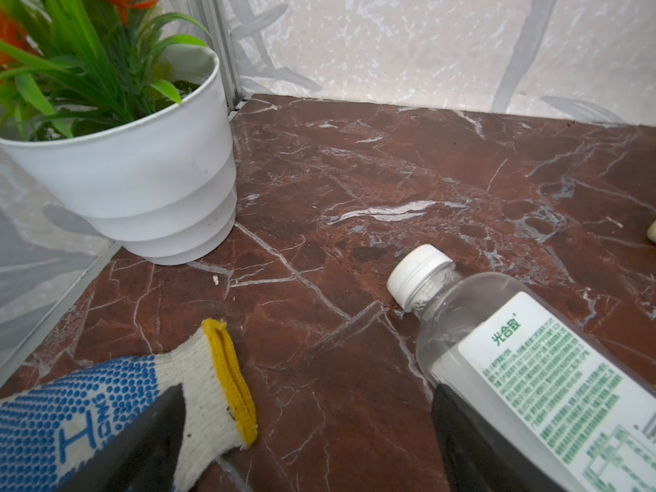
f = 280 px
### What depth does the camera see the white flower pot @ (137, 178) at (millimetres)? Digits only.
139

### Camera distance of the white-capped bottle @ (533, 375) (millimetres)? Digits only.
131

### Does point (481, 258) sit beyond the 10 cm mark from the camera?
yes

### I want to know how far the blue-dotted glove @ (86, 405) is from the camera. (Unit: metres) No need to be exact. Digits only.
0.15

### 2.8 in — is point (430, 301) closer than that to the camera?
no

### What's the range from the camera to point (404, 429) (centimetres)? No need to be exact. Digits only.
15

